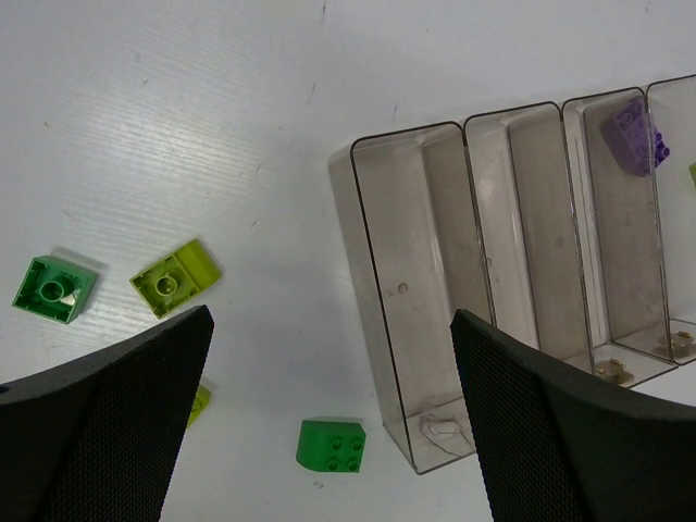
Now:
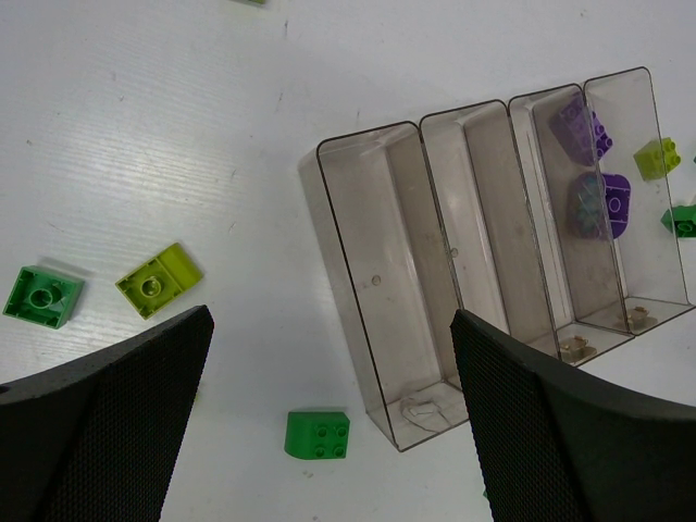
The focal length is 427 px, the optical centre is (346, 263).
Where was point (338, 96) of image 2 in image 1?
[375, 88]
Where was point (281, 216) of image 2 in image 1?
[306, 216]
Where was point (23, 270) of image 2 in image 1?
[34, 261]
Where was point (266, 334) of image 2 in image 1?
[284, 338]
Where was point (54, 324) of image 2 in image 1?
[65, 318]
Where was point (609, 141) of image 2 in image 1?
[666, 151]
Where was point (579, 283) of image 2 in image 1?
[618, 302]
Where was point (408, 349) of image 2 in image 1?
[431, 362]
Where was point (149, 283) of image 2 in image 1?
[165, 280]
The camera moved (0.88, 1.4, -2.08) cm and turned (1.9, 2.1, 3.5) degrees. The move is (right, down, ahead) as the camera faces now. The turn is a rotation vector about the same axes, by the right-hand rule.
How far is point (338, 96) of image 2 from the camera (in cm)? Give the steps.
Match in image 1: (375, 88)
Lens distortion: small
With the camera's turn undone = (375, 88) rotated by (-1.9, -2.1, -3.5) degrees = (349, 104)
Parallax in x = 349 - 338 = 11 px
Pixels from centre = 349 - 346 = 3 px
Depth = (focal length × move right - pixels from centre × move ahead) / parallax = (427 × 0.88 - 3 × (-2.08)) / 11 = (375.76 - (-6.24)) / 11 = 382 / 11 = 34.7 cm
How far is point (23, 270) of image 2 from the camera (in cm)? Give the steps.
Match in image 1: (34, 261)
Lens distortion: small
With the camera's turn undone = (34, 261) rotated by (-1.9, -2.1, -3.5) degrees = (10, 295)
Parallax in y = 295 - 270 = 25 px
Pixels from centre = 295 - 263 = 32 px
Depth = (focal length × move down - pixels from centre × move ahead) / parallax = (427 × 1.4 - 32 × (-2.08)) / 25 = (597.8 - (-66.56)) / 25 = 664.36 / 25 = 26.6 cm
